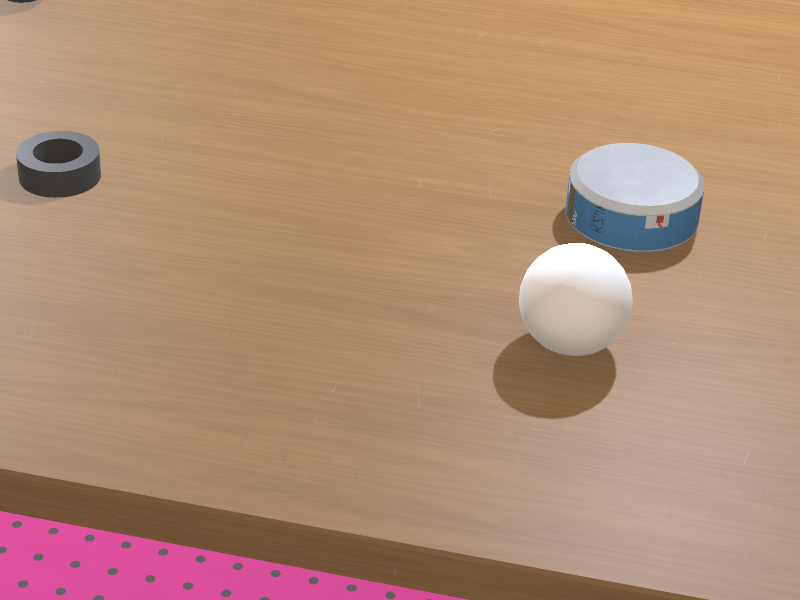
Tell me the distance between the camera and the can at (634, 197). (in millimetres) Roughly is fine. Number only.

1053

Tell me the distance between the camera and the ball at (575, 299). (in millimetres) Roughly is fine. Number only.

934

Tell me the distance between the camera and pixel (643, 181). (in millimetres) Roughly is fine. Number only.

1070

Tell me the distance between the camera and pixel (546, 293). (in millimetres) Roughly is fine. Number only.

940

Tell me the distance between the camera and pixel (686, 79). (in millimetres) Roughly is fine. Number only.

1261

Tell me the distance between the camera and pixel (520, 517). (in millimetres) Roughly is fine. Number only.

862

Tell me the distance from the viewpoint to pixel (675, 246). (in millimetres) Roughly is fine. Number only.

1067

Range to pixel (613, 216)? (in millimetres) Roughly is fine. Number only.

1050

